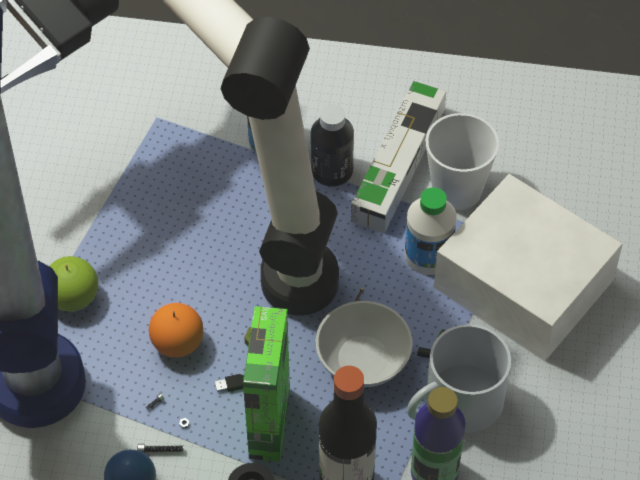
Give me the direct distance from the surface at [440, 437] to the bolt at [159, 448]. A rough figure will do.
1ft.
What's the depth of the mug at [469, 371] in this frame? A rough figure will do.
7ft.
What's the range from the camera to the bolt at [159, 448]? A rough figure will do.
6ft.
